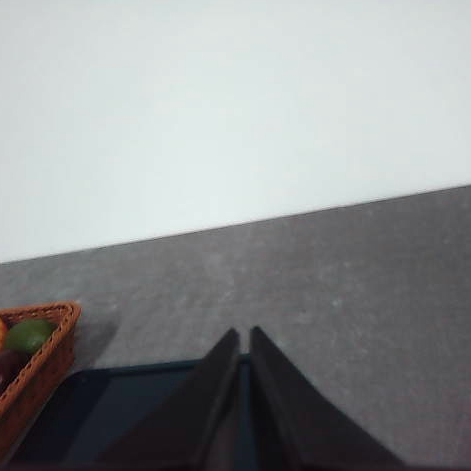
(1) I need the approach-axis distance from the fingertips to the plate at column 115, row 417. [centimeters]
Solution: ~25.9 cm.
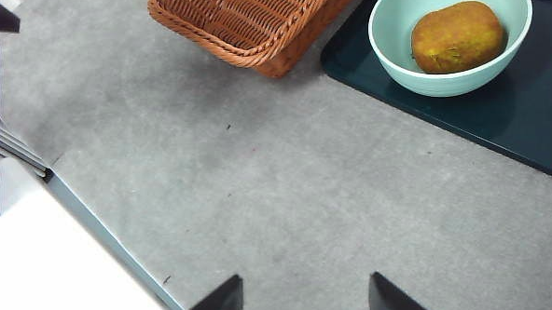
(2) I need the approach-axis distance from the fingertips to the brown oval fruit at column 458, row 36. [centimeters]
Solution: ~24.6 cm.
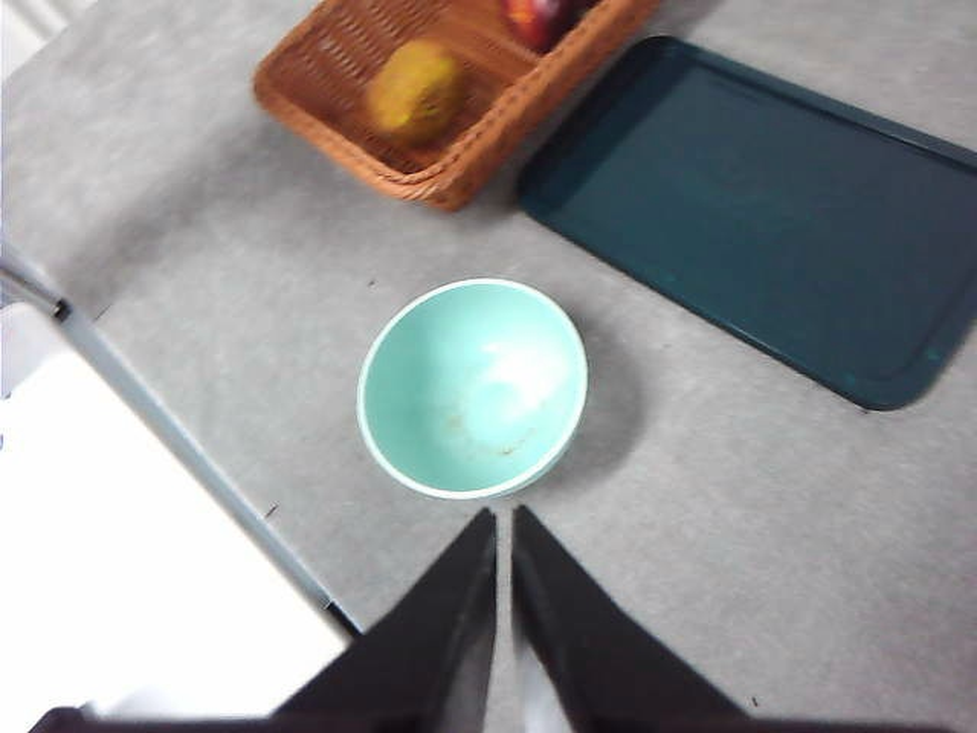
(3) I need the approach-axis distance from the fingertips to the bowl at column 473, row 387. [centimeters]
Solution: ~26.7 cm.
